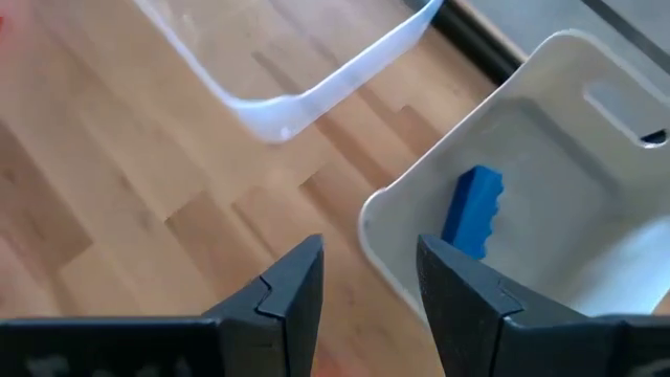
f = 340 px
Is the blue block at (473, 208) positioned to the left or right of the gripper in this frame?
Measured against the claw, the blue block at (473, 208) lies right.

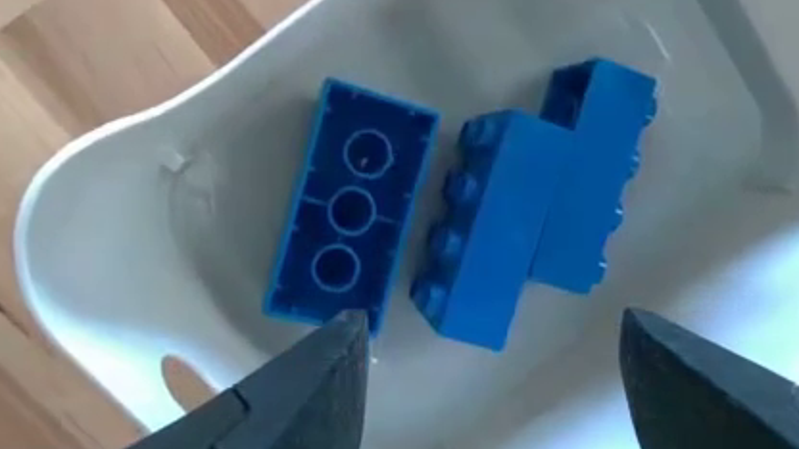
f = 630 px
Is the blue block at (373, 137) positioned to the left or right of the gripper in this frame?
Measured against the claw, the blue block at (373, 137) lies left.

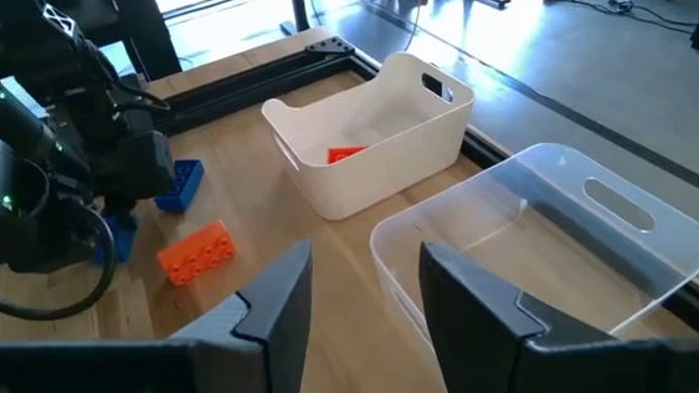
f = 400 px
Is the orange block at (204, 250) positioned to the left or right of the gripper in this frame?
Measured against the claw, the orange block at (204, 250) lies left.

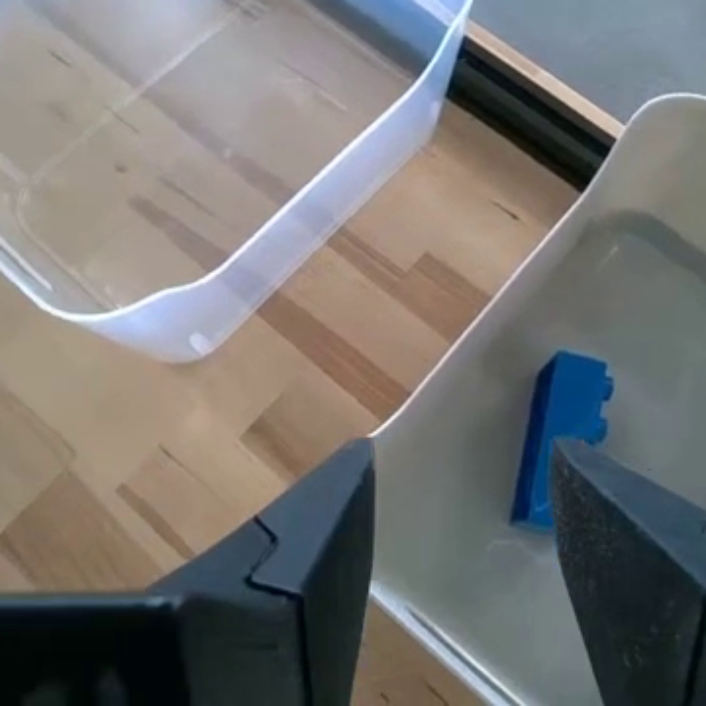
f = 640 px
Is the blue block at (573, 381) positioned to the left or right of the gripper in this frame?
Measured against the claw, the blue block at (573, 381) lies right.

